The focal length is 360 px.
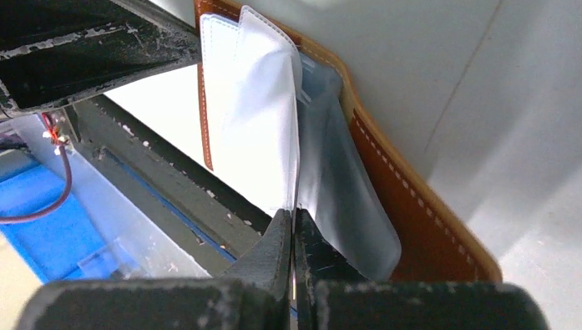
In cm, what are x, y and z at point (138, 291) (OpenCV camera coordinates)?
(-1.5, 1.2, 3.4)

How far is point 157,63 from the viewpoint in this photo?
0.526ft

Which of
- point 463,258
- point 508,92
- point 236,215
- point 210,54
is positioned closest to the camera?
point 508,92

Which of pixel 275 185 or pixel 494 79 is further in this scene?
pixel 275 185

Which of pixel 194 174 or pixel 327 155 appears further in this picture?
pixel 194 174

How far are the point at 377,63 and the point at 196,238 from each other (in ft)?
0.78

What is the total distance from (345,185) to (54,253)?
0.66 meters

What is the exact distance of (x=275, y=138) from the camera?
14.9cm

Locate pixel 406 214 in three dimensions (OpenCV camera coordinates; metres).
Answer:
(0.040, 0.017, 0.125)

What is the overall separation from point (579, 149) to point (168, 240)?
35.6 centimetres

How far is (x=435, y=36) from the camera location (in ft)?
0.33

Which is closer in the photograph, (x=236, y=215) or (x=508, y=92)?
(x=508, y=92)

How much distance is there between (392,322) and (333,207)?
108 millimetres

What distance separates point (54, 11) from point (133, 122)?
155 millimetres

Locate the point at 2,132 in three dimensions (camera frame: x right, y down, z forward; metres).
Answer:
(-0.551, -0.062, 0.686)

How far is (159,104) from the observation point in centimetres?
23.8

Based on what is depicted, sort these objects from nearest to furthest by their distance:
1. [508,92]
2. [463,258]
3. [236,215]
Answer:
[508,92] → [463,258] → [236,215]

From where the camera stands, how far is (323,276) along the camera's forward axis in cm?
7.9

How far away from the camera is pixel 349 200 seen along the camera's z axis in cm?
13.4

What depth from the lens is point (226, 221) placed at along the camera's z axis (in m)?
0.26

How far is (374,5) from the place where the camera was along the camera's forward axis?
0.352 ft

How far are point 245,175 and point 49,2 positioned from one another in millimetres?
107

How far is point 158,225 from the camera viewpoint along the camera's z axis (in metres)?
0.36
